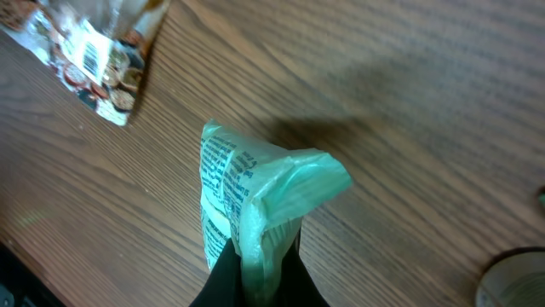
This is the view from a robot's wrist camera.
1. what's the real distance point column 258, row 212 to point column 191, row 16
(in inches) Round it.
7in.
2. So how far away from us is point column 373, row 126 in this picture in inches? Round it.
7in.
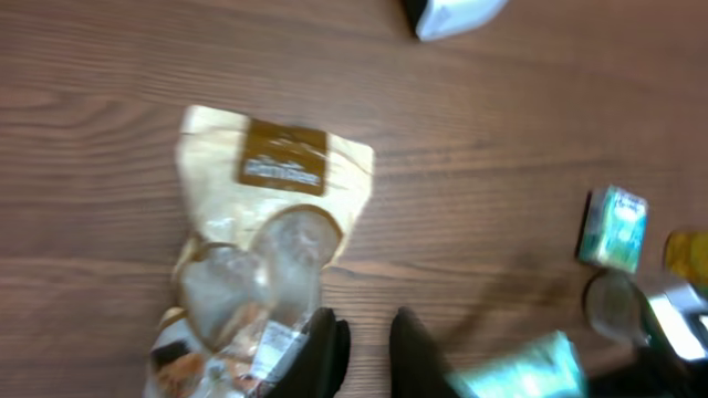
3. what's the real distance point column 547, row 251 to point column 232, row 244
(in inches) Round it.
12in.
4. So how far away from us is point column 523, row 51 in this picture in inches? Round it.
15in.
